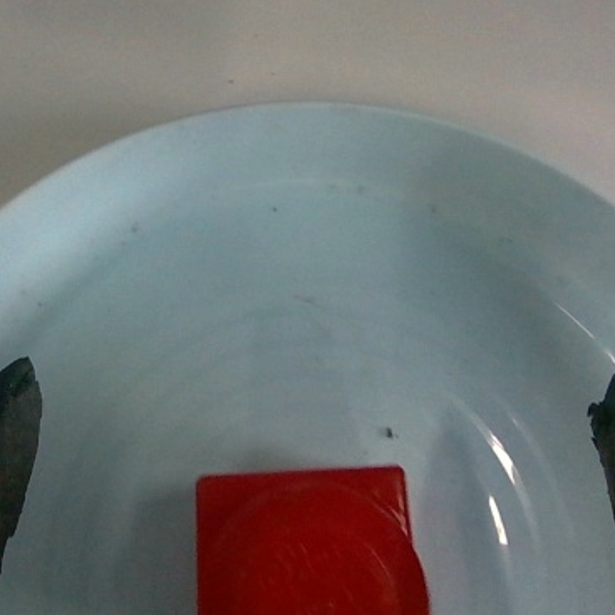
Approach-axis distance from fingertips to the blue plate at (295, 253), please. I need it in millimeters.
Around 49 millimeters.
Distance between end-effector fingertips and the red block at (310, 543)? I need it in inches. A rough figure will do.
Around 1 inch.
